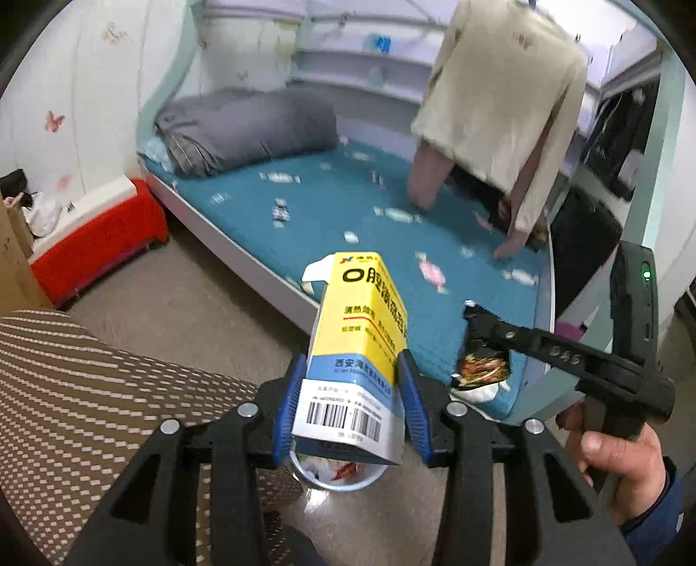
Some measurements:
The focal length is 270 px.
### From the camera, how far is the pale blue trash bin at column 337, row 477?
62.1 cm

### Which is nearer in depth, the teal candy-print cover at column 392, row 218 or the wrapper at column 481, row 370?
the wrapper

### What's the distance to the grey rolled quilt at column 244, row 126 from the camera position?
92.5 cm

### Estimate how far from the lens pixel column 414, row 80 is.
112.3 cm

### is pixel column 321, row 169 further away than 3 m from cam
no

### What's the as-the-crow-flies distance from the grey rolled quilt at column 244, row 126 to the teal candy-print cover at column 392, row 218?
74.9 cm

